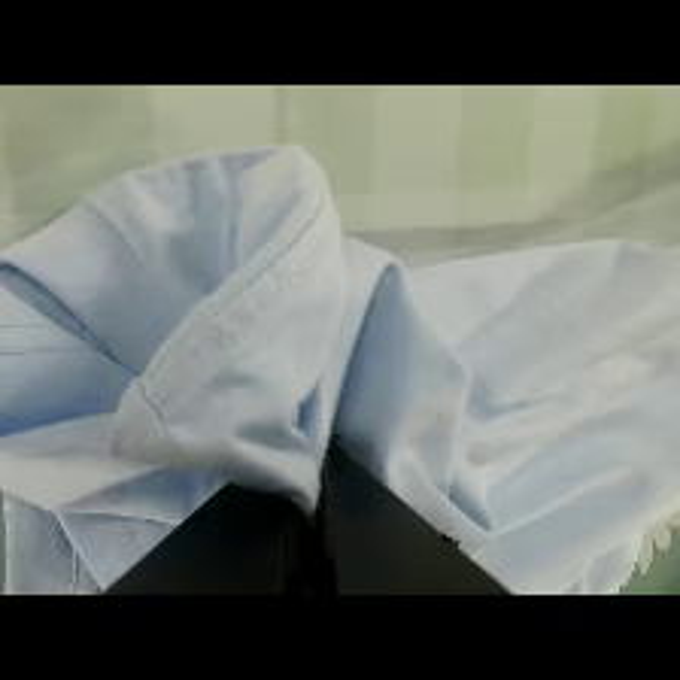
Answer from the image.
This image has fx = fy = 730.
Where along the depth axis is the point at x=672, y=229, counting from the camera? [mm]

361 mm

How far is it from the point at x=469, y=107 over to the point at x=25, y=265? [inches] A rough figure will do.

7 in

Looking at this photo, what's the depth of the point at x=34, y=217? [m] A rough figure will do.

0.20 m

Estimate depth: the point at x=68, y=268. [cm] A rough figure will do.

20 cm

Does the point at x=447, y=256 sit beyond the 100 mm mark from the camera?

yes

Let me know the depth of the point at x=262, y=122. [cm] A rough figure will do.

23 cm

